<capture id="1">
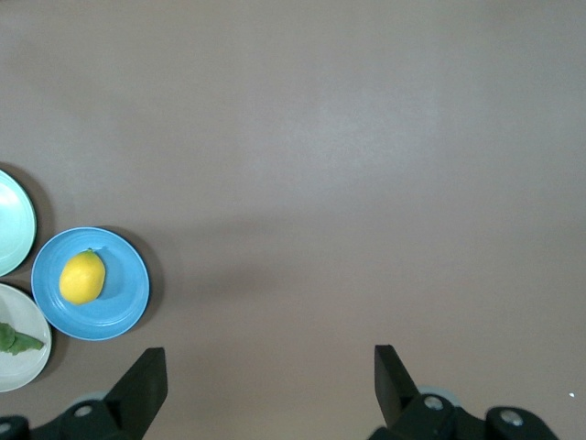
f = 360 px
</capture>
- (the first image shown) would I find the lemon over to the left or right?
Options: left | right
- left
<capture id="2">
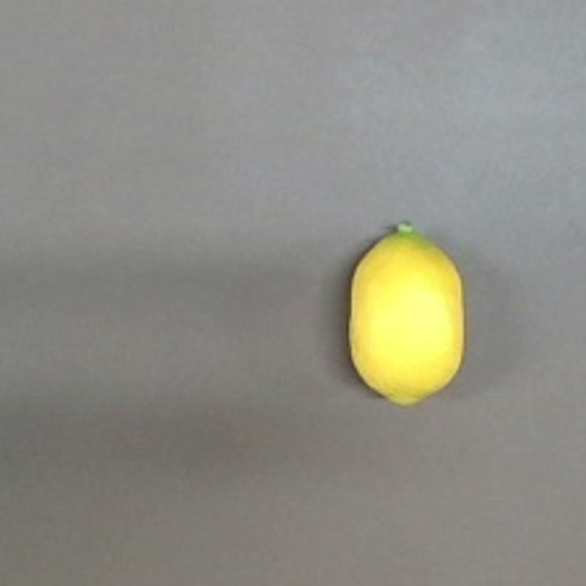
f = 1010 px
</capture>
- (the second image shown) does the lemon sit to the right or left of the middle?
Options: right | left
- right
